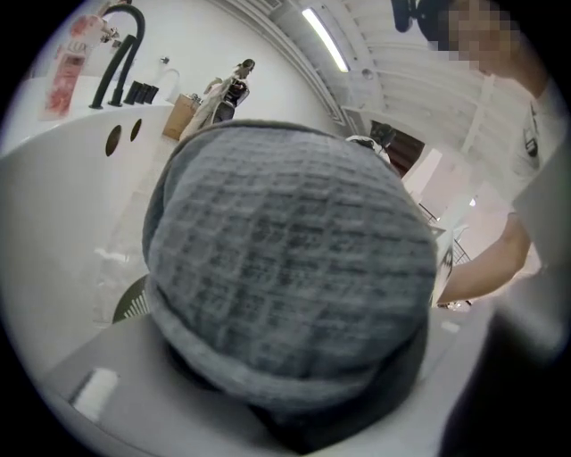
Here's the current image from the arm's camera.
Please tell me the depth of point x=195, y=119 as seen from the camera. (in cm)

123.3 cm, roughly.

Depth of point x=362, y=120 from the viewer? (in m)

Estimated at 2.290 m.

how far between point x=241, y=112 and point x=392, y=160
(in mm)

Somewhere around 3219 mm.

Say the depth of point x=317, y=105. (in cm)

I'd say 255.0 cm.

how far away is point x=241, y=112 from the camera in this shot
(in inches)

The camera is 82.0 in from point x=241, y=112.

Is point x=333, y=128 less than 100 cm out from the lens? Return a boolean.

false

